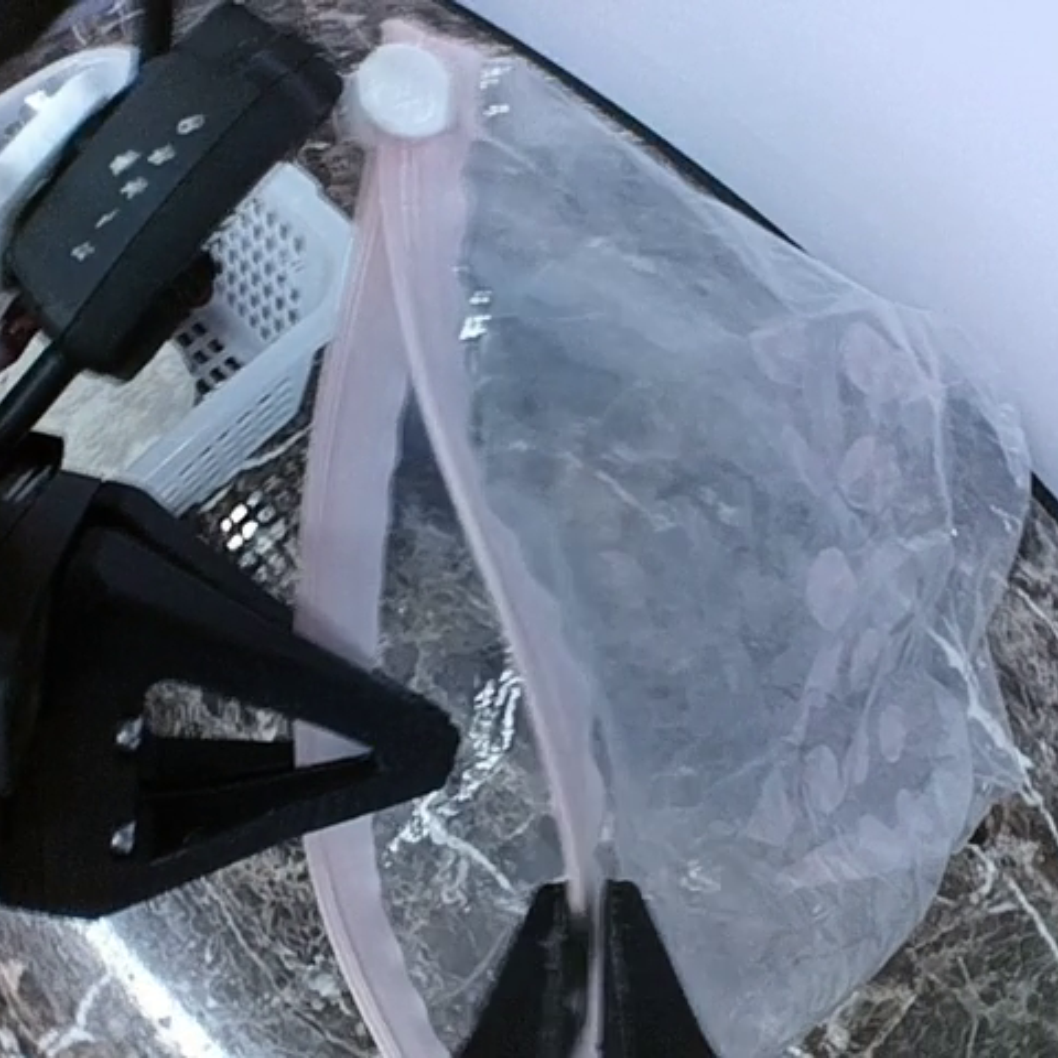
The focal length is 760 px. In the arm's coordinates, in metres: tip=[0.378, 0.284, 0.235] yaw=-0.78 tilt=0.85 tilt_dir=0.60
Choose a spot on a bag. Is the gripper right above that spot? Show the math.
Bag: pixel (717, 717)
Spot straight below the gripper: (588, 913)
Offset right in the picture ≈ 0.094 m
Offset up in the picture ≈ 0.054 m
Picture right, in the arm's axes = (cos(yaw), sin(yaw)) = (cos(-0.78), sin(-0.78)) = (0.711, -0.703)
Picture up, in the arm's axes = (-sin(yaw), cos(yaw)) = (0.703, 0.711)
Move = offset right · picture right + offset up · picture up = 0.094 · (0.711, -0.703) + 0.054 · (0.703, 0.711) = (0.105, -0.028) m
Target = tip + move = (0.378, 0.284) + (0.105, -0.028) = (0.483, 0.256) m
Length of the move = √(0.105² + (-0.028)²) = 0.109 m
Lined up (within 0.02 m)? 0.109 ≥ 0.02, so no
